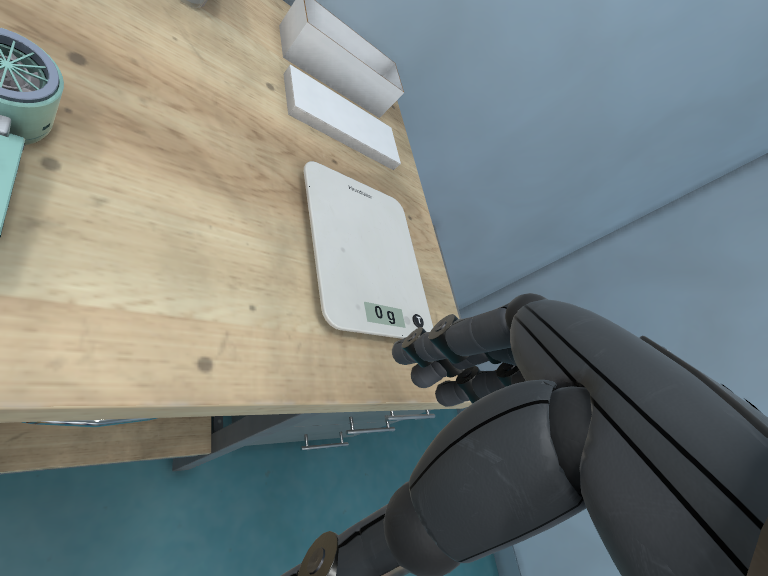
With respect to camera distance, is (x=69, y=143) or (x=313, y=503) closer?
(x=69, y=143)

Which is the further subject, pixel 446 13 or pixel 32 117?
pixel 446 13

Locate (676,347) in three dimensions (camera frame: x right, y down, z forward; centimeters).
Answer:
(99.8, 20.3, 140.6)

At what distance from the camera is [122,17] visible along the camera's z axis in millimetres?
415

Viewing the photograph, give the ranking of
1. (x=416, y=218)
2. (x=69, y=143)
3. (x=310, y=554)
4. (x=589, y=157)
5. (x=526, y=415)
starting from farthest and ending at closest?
(x=589, y=157)
(x=416, y=218)
(x=69, y=143)
(x=310, y=554)
(x=526, y=415)

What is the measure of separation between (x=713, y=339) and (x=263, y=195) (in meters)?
1.521

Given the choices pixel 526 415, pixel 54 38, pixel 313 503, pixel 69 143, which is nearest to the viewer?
pixel 526 415

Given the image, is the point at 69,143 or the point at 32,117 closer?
the point at 32,117

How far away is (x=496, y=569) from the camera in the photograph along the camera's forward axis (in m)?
1.698

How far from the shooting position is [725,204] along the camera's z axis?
4.526 feet

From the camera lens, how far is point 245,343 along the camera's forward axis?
0.350m

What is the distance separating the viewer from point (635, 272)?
153.8 centimetres

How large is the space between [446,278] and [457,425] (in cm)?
55.7

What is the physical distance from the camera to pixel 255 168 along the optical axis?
0.451 metres

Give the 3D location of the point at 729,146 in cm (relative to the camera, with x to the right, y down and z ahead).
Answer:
(105.2, -43.1, 125.5)

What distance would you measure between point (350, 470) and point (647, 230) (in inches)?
54.73

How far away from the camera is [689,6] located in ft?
2.658

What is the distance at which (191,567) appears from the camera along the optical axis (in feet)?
3.286

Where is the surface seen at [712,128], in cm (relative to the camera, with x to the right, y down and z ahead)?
(92.7, -45.0, 116.2)

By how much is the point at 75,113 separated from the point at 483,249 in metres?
1.373

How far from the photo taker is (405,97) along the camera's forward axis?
0.878 meters

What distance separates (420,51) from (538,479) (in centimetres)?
87.0

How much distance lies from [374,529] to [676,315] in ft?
5.485
